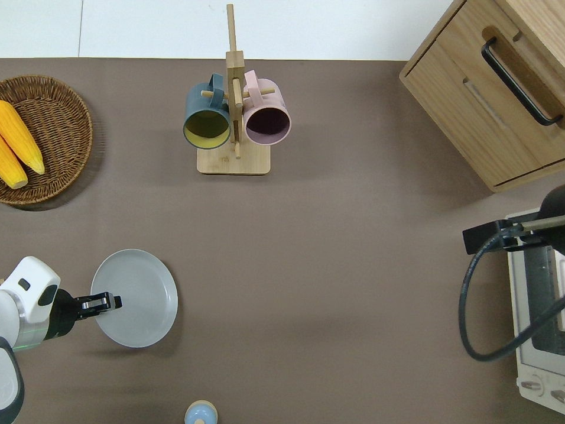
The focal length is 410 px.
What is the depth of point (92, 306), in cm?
65.6
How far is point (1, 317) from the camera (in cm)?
52.3
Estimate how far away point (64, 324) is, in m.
0.615
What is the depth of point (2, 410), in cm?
46.7
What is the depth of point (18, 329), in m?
0.537
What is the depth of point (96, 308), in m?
0.697
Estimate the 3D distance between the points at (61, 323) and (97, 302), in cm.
6.4
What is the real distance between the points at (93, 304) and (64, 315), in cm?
5.2
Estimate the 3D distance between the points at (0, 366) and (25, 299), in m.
0.099
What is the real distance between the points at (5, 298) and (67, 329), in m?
0.113
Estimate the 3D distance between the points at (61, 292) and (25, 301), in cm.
7.8
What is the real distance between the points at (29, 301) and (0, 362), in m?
0.091
